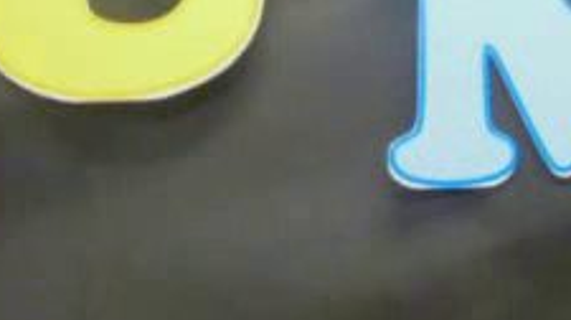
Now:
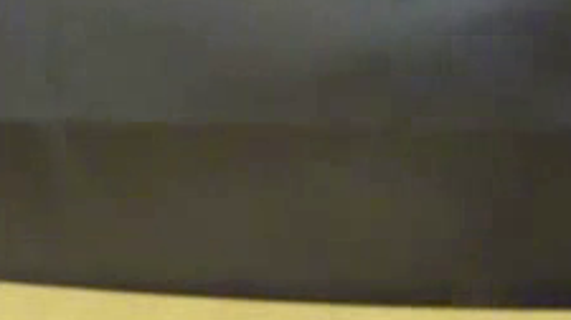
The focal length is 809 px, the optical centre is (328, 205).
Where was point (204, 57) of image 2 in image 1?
[225, 303]
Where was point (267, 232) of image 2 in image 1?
out of view
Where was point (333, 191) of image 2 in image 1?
out of view
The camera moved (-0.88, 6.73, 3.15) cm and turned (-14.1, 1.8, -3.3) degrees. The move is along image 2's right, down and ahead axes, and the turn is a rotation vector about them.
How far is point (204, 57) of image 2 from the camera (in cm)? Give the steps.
In image 1: (225, 303)
Lens distortion: too large to triangulate
Estimated depth ≈ 74.3 cm
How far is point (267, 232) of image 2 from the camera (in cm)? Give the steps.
In image 1: out of view, so can't triangulate
Estimated depth ≈ 79.7 cm
